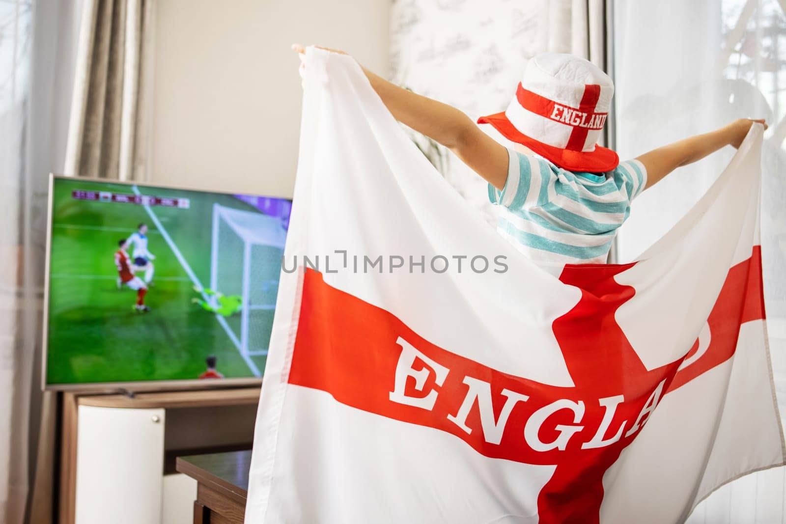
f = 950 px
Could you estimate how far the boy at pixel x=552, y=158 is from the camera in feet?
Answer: Approximately 6 ft.
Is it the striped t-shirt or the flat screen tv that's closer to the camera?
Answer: The striped t-shirt.
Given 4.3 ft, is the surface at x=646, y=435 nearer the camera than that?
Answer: No.
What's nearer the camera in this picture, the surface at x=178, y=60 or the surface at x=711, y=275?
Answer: The surface at x=711, y=275.
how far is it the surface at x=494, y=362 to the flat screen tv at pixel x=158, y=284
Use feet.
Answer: Approximately 6 ft.
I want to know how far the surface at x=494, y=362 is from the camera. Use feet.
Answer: Approximately 6 ft.
